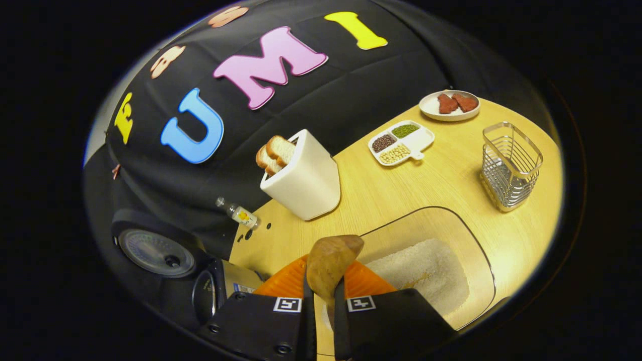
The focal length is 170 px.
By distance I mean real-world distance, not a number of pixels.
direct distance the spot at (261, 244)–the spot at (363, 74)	812 millimetres.
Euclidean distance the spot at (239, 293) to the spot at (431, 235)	257 millimetres.
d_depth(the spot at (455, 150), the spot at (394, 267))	64 millimetres.
